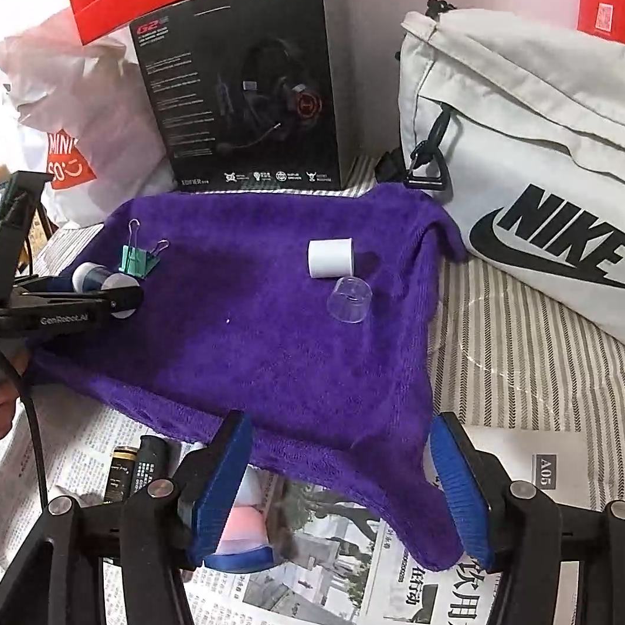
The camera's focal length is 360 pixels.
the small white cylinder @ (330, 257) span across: 3.3 cm.
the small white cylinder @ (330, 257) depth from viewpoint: 25.5 cm.
